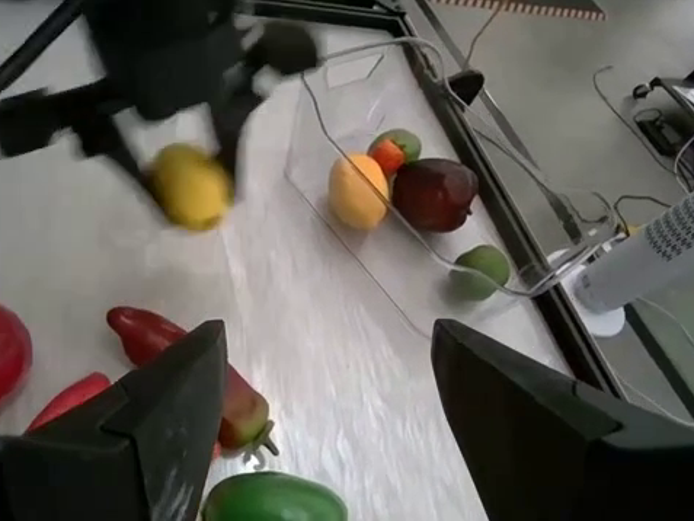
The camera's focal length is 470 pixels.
In terms of the image's left and right, which way does the dark red apple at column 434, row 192 go to reach the red pepper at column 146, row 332?

left

I need the image direction: is the dark red apple up or down from the red pepper in this shot?

up

